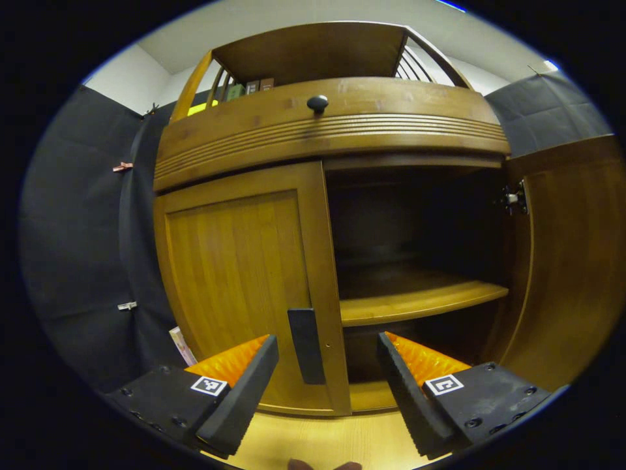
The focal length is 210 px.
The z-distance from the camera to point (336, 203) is 560 millimetres.
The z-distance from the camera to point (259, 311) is 260 millimetres.
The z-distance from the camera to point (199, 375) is 73 millimetres.
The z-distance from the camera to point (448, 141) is 201 millimetres.
